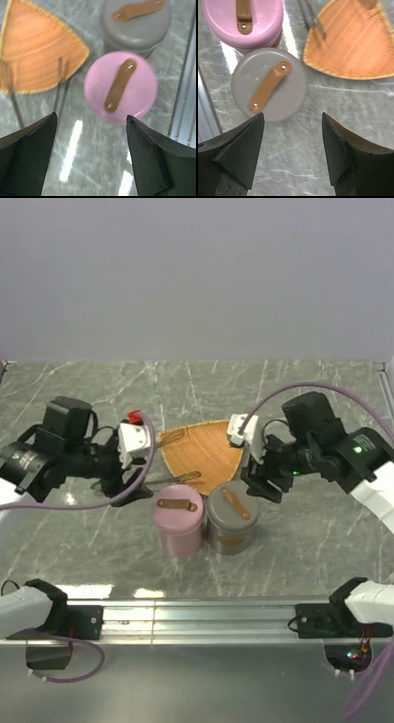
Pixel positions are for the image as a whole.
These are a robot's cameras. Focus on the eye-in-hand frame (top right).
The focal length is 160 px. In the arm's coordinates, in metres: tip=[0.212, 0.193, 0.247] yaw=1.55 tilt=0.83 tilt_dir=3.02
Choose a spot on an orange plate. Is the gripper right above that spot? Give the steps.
Orange plate: pixel (356, 45)
Going straight down, the gripper lands at: (288, 107)
Error right in the image ≈ 0.171 m
Error up in the image ≈ 0.131 m
Image right, in the arm's axes = (cos(yaw), sin(yaw)) = (cos(1.55), sin(1.55)) = (0.021, 1.000)
Image up, in the arm's axes = (-sin(yaw), cos(yaw)) = (-1.000, 0.021)
Move = error right × image right + error up × image up = 0.171 × (0.021, 1.000) + 0.131 × (-1.000, 0.021) = (-0.127, 0.174) m
Goal = tip + move = (0.212, 0.193) + (-0.127, 0.174) = (0.085, 0.367) m
Distance to move = √((-0.127)² + 0.174²) = 0.215 m
Lined up (within 0.02 m)? 0.215 ≥ 0.02, so no
